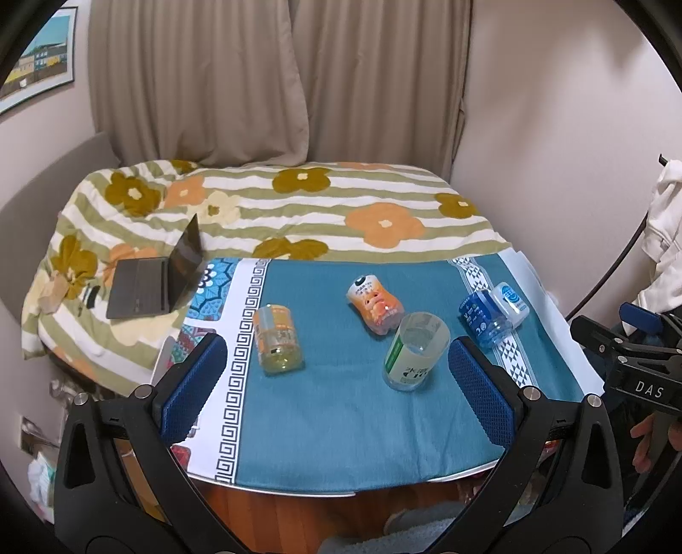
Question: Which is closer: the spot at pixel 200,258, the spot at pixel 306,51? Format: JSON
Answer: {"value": "spot at pixel 200,258"}

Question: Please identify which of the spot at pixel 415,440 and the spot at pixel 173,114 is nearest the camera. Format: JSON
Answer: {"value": "spot at pixel 415,440"}

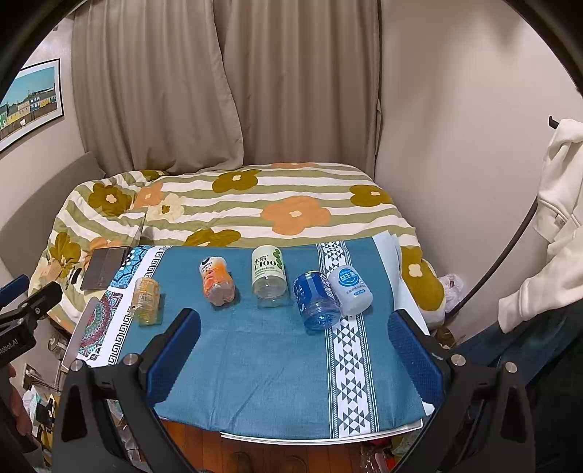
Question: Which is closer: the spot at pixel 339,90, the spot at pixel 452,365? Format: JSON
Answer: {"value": "spot at pixel 452,365"}

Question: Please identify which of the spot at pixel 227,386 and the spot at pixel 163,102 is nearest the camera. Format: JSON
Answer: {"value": "spot at pixel 227,386"}

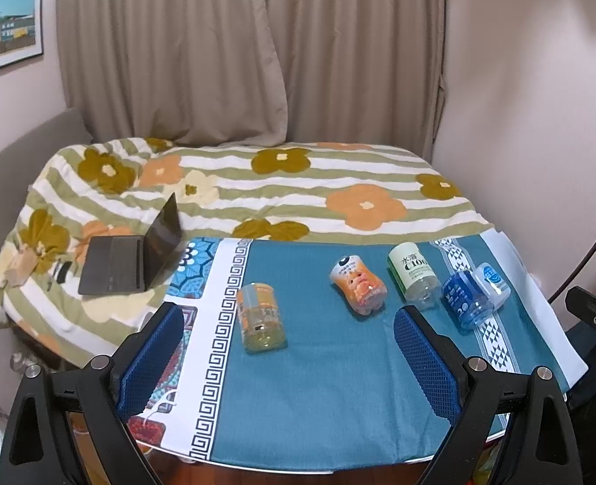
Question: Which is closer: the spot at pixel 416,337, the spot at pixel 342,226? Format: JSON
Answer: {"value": "spot at pixel 416,337"}

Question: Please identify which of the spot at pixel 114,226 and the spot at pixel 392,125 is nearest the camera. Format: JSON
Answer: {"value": "spot at pixel 114,226"}

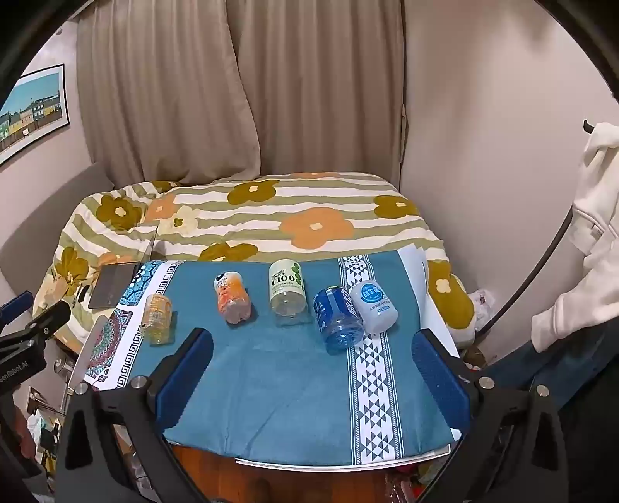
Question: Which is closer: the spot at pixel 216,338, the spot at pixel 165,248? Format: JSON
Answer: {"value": "spot at pixel 216,338"}

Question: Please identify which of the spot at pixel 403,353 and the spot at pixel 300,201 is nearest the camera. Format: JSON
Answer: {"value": "spot at pixel 403,353"}

